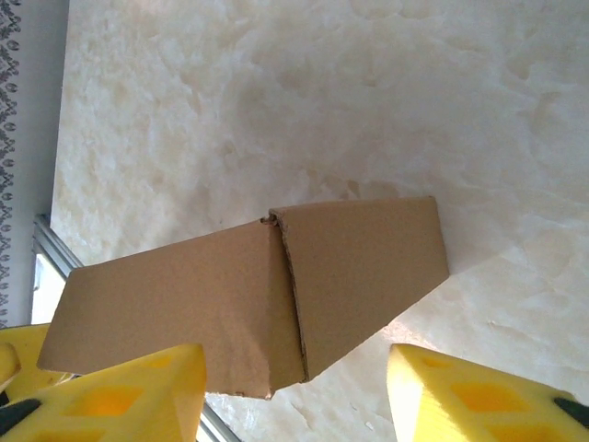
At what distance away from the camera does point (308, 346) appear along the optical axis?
0.108 m

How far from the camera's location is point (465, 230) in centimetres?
21.5

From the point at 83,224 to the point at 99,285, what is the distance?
40.7cm

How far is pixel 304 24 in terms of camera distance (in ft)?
0.882

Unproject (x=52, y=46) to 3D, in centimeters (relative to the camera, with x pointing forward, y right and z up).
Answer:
(54.5, -36.8, 27.1)

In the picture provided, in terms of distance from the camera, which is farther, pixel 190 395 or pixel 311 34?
pixel 311 34

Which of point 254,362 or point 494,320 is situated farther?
point 494,320

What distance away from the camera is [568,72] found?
179mm

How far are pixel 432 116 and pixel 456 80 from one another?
0.024 meters

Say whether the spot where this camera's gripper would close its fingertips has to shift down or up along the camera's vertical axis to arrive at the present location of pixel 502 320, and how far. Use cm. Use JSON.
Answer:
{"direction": "down", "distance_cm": 2.0}

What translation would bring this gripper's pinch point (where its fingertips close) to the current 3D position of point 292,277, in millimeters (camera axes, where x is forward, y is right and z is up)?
(15, -1, 20)

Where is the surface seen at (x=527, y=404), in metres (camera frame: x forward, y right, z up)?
(0.063, 0.041, -0.031)

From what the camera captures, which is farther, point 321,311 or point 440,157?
point 440,157

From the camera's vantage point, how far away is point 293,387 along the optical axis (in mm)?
310

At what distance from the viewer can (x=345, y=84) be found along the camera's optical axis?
25.3cm

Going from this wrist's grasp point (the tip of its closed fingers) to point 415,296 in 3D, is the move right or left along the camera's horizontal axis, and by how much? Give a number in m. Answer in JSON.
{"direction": "right", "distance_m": 0.057}

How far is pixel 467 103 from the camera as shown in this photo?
0.208m

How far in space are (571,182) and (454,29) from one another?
10.7cm

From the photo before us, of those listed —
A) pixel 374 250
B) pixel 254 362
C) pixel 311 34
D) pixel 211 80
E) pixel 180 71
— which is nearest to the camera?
pixel 254 362

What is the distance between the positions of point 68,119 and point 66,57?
3.34 inches

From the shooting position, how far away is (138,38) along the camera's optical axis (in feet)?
1.310

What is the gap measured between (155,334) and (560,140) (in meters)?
0.213

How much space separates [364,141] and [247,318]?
0.175 meters

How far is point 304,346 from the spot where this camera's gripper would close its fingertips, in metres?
0.014

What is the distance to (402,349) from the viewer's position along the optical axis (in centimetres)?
8.5

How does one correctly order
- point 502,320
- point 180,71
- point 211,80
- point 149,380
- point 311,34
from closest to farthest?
point 149,380 < point 502,320 < point 311,34 < point 211,80 < point 180,71

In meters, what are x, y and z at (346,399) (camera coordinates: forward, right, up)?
(0.278, 0.040, -0.134)
